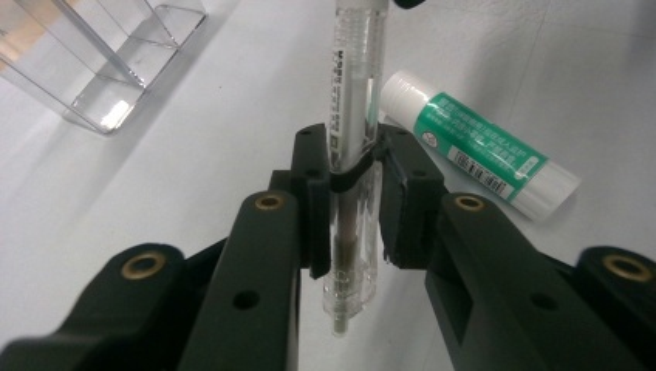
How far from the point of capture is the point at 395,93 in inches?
6.73

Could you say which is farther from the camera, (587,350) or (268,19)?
(268,19)

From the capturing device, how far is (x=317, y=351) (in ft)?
0.48

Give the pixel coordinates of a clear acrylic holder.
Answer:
(116, 62)

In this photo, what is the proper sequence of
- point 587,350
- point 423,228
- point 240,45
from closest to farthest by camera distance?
point 587,350 → point 423,228 → point 240,45

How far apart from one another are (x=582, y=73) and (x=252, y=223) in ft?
0.67

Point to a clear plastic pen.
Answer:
[350,85]

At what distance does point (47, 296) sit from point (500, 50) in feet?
0.97

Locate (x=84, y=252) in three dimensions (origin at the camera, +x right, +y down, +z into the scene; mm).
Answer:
(-141, 39, 192)

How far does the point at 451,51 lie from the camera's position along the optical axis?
20.7cm

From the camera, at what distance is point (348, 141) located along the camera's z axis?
9.1 cm

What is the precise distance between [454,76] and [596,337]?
179 millimetres

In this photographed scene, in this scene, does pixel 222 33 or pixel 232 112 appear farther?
pixel 222 33

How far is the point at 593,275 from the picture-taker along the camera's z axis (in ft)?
0.20

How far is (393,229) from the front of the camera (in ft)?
0.29

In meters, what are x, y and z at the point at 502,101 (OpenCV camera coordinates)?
(0.096, -0.047, 0.185)

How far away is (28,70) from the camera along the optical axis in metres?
0.18

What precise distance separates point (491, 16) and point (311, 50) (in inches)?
4.64

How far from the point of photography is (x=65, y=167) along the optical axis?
0.23 metres
